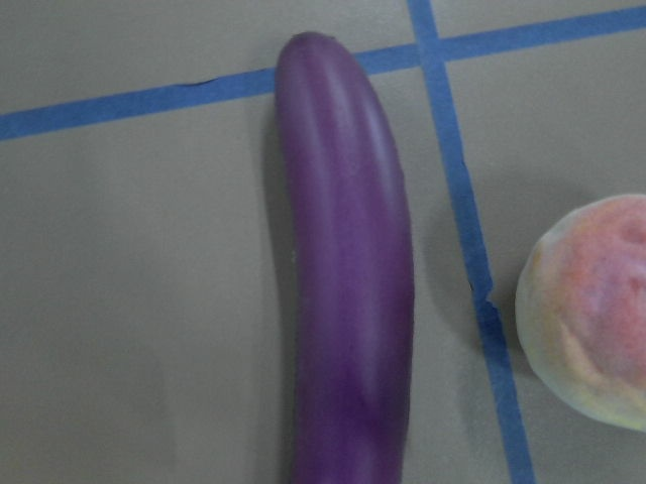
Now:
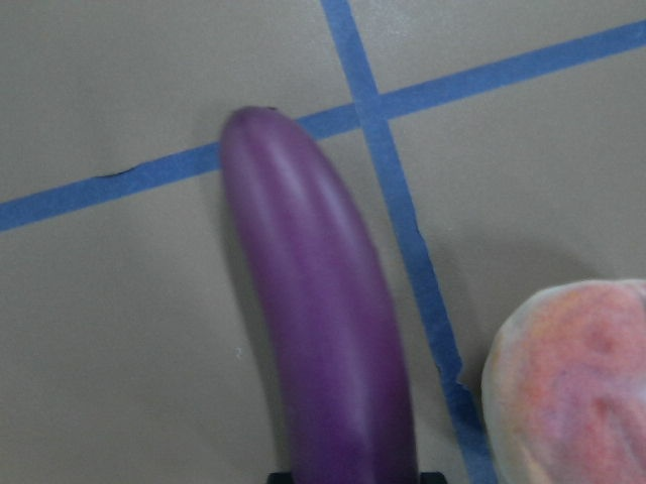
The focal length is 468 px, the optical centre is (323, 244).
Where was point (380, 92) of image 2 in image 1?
[440, 36]
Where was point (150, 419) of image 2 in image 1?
[208, 309]
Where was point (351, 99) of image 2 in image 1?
[414, 39]
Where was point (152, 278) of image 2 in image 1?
[221, 181]
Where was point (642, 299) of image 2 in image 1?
out of view
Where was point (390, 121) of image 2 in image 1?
[447, 63]
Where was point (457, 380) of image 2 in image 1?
[487, 298]
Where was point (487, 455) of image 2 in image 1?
[508, 367]
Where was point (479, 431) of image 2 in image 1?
[504, 345]
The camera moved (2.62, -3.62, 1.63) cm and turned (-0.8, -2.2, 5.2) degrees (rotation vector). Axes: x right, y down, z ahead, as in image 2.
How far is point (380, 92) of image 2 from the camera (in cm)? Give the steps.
Match in image 1: (440, 36)
Lens distortion: small
With the camera's turn undone = (440, 36) rotated by (0.8, 2.2, -5.2) degrees = (440, 15)
Parallax in y = 15 − 92 = -77 px
Pixels from centre = 15 − 244 = -229 px
Depth = (focal length × move down − pixels from centre × move ahead) ÷ parallax = (468 × (-3.62) − (-229) × 1.63) ÷ (-77) = (-1694.16 − (-373.27)) ÷ (-77) = -1320.89 ÷ (-77) = 17.2 cm
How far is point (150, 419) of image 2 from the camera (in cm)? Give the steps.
Match in image 1: (208, 309)
Lens distortion: small
With the camera's turn undone = (208, 309) rotated by (0.8, 2.2, -5.2) degrees = (233, 311)
Parallax in y = 311 − 419 = -108 px
Pixels from centre = 311 − 244 = 67 px
Depth = (focal length × move down − pixels from centre × move ahead) ÷ parallax = (468 × (-3.62) − 67 × 1.63) ÷ (-108) = (-1694.16 − 109.21) ÷ (-108) = -1803.37 ÷ (-108) = 16.7 cm
